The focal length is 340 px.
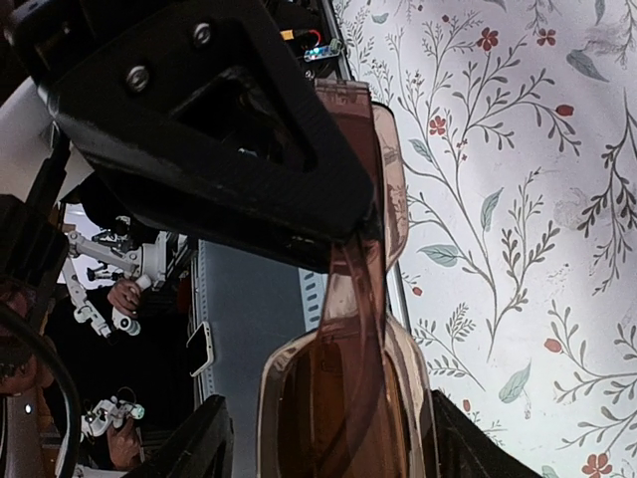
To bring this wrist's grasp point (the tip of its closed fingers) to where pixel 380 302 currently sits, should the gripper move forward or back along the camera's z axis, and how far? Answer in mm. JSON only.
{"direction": "back", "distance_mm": 21}

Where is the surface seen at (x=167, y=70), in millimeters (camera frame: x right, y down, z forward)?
(-38, -41, 72)

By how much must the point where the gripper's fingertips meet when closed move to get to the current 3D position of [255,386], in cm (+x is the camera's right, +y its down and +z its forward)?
(-8.9, 15.0, 33.0)

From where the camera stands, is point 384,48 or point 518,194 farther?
point 384,48

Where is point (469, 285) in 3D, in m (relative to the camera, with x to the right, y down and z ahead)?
(0.094, 0.031, 0.200)

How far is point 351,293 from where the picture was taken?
0.250ft

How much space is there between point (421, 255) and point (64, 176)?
215 millimetres

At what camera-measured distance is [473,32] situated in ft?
0.67

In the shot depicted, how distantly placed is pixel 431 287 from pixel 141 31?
216mm

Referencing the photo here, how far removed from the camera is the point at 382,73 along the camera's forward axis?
11.08 inches

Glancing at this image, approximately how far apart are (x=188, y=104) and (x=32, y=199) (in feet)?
0.19

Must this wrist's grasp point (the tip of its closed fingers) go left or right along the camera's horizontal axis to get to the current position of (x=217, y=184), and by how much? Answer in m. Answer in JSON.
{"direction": "left", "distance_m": 0.023}

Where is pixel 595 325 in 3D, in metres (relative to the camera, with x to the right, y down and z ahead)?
(0.142, 0.045, 0.131)

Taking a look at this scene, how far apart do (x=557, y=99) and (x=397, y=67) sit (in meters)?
0.15

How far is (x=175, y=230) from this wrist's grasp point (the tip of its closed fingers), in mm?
75

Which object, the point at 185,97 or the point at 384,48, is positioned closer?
the point at 185,97

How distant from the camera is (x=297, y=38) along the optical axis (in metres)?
0.36

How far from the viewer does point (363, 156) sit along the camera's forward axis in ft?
0.29

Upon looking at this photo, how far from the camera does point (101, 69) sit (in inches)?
2.44

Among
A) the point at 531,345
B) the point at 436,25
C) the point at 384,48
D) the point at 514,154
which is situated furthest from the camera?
the point at 384,48

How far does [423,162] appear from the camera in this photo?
0.24m

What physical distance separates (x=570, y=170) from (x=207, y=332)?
589 millimetres

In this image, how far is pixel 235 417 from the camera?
18.76 inches

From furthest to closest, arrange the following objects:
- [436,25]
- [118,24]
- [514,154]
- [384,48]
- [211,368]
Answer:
[211,368] > [384,48] > [436,25] > [514,154] > [118,24]

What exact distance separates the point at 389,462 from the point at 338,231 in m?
0.06

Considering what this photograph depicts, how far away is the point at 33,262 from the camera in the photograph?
81 millimetres

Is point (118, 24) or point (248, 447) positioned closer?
point (118, 24)
